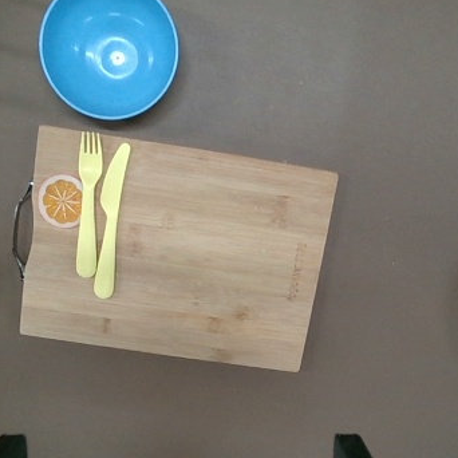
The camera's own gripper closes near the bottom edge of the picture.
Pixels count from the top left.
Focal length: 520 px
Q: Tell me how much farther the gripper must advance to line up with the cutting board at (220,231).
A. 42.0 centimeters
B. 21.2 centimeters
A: A. 42.0 centimeters
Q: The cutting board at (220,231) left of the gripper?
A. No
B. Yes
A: A. No
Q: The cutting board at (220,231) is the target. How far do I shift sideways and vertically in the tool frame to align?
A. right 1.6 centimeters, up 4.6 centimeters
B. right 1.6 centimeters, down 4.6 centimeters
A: A. right 1.6 centimeters, up 4.6 centimeters
